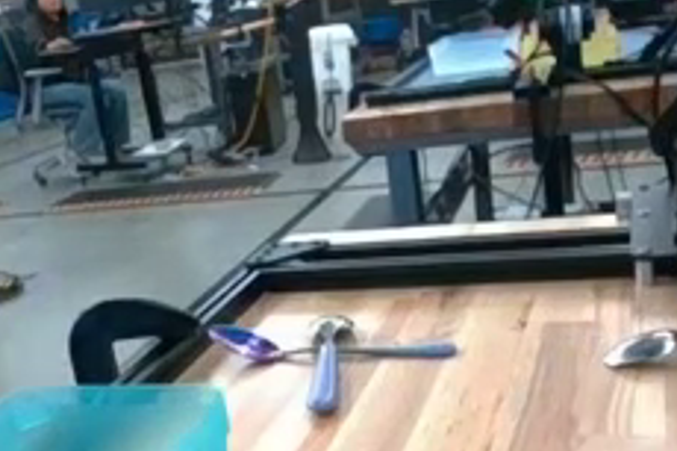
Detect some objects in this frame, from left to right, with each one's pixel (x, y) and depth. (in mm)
1. spoon with purple handle: [245, 343], 683 mm
2. black computer tower: [254, 122], 5579 mm
3. blue handled utensil: [325, 393], 591 mm

